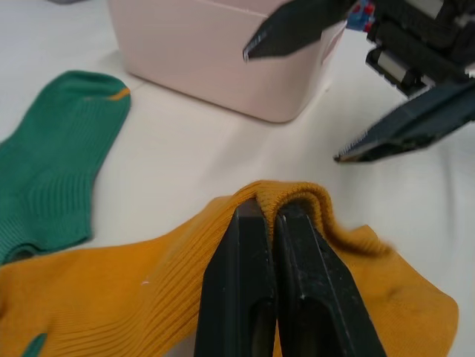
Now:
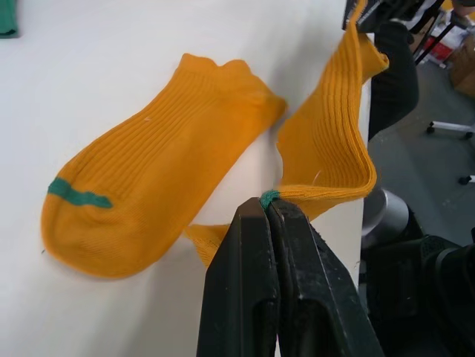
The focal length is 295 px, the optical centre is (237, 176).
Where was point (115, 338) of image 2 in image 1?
out of view
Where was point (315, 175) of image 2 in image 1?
out of view
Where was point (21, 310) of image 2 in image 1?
out of view
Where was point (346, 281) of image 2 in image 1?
on the gripper
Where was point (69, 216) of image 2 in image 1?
out of view
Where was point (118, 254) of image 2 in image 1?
out of view
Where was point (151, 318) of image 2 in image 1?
out of view
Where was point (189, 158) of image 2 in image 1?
out of view
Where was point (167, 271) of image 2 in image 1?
out of view
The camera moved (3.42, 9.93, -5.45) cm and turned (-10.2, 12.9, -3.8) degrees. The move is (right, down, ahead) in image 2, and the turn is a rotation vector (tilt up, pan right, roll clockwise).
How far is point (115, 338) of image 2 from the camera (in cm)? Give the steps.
In image 1: out of view, so can't triangulate
Depth ≈ 12.8 cm
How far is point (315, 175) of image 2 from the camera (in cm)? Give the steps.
In image 1: out of view, so can't triangulate
Depth ≈ 15.3 cm
